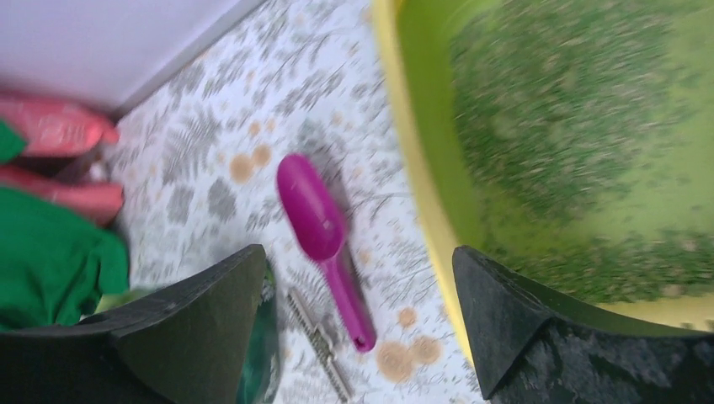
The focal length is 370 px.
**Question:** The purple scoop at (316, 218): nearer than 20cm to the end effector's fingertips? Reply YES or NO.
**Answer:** NO

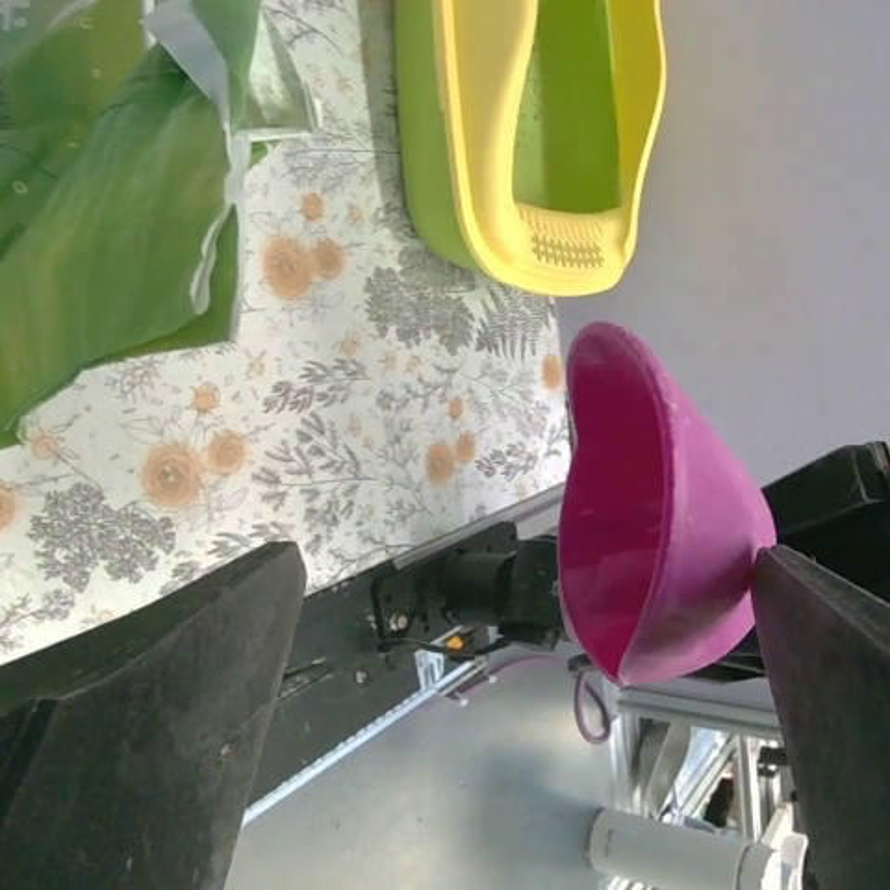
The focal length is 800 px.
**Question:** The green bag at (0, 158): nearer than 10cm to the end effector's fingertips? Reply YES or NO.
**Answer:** NO

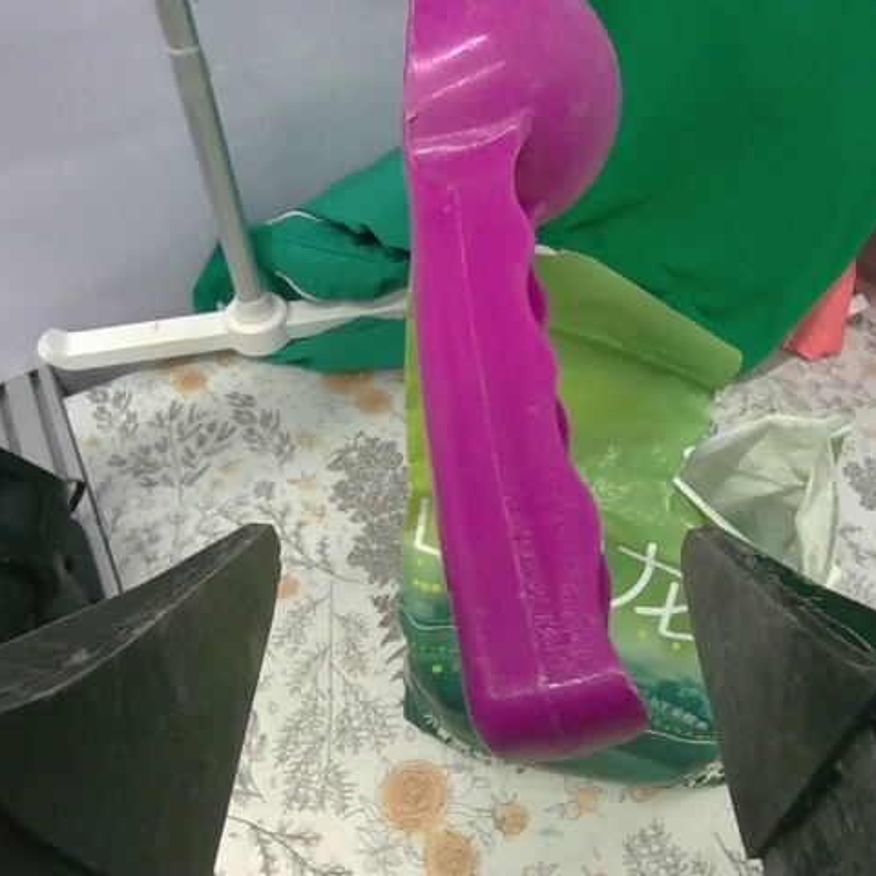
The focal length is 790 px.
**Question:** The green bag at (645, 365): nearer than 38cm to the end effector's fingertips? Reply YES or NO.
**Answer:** YES

